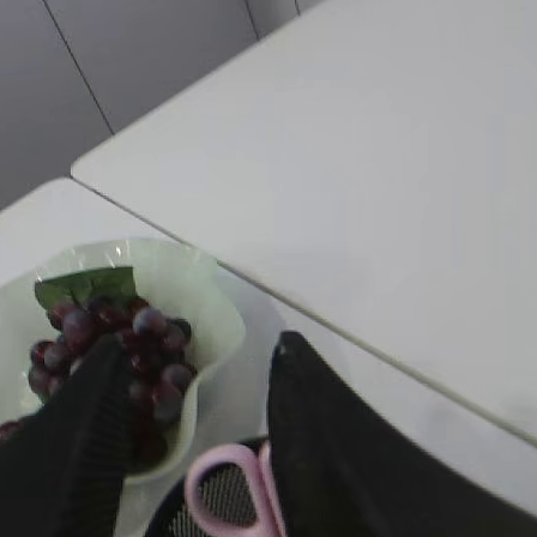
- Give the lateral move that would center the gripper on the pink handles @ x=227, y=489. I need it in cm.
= right 1.1
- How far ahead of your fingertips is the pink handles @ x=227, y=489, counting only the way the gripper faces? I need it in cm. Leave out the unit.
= 3.6
